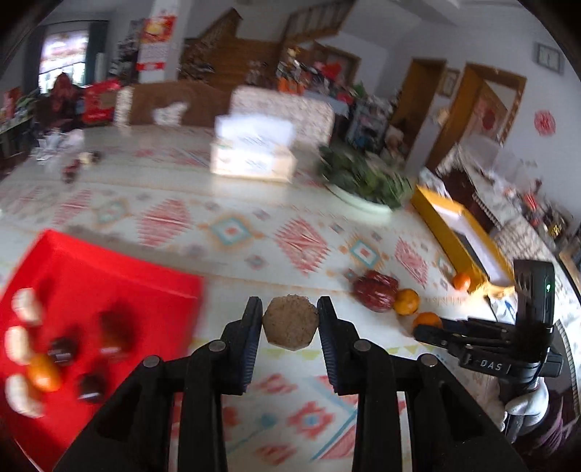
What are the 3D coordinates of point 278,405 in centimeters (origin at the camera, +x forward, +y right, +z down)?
(14.3, -0.9, 12.6)

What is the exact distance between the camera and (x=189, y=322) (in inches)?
6.76

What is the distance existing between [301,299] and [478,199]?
1711 mm

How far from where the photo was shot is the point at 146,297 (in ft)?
0.571

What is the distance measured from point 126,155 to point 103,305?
36.7cm

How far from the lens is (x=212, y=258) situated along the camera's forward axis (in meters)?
0.234

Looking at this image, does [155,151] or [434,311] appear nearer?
[434,311]

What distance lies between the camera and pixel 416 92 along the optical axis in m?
2.552

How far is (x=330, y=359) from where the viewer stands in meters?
0.081

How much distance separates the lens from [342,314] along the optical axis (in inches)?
8.78

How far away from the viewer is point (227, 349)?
0.077 m

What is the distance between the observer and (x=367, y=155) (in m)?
3.257

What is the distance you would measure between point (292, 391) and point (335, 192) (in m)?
0.342

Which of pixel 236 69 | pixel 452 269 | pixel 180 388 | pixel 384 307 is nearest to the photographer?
pixel 180 388

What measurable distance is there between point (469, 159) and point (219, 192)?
182.6 centimetres

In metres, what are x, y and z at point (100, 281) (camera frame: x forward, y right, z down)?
(0.165, -0.193, 0.038)

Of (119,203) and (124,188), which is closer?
(119,203)

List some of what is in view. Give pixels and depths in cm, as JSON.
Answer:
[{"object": "red tray", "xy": [108, 268], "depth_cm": 17.3}]
